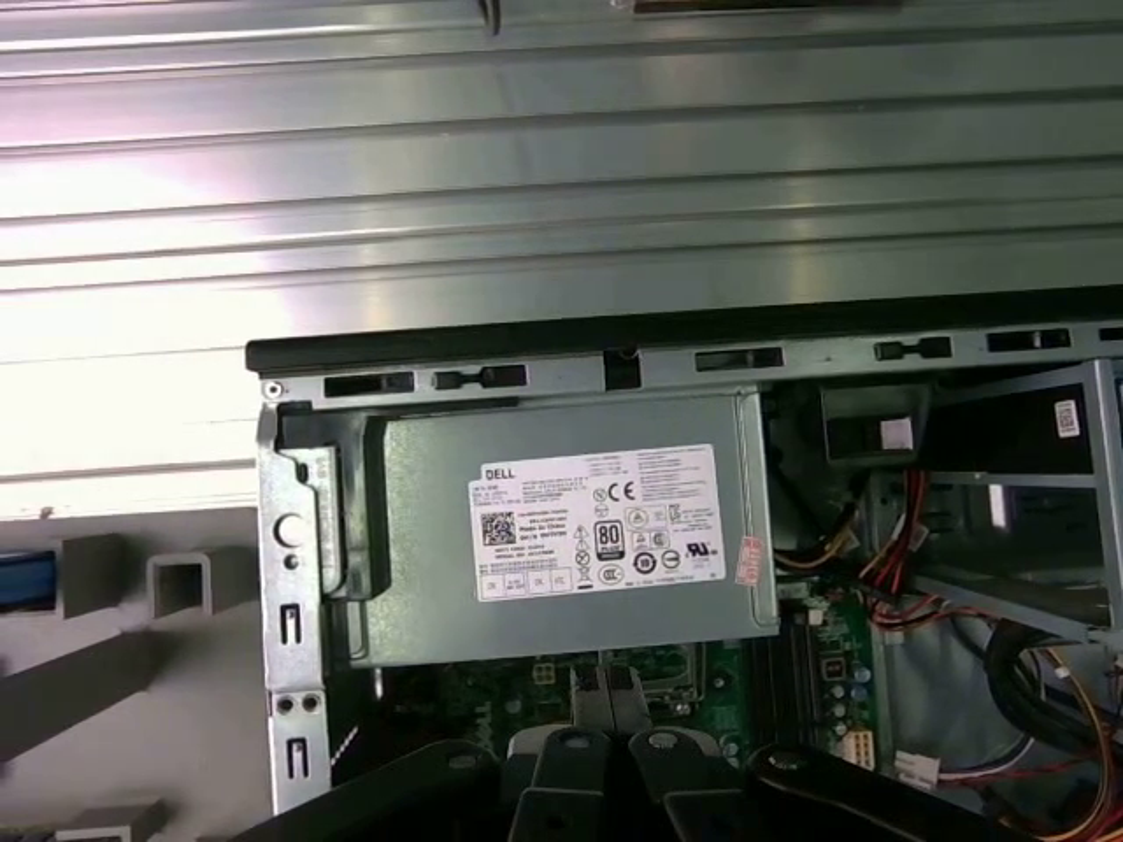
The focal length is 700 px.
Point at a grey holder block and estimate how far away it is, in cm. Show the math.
Location: (213, 579)
Endpoints: (200, 551), (204, 612)
Apparent size = sqrt((204 - 200)^2 + (612 - 551)^2) = 61 px
Real size ≈ 2.9 cm
Depth = focal length * real size / apparent size = 700 * 2.9 / 61 = 33.3 cm
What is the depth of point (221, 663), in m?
0.360
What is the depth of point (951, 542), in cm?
35.7
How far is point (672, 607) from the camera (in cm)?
21.5
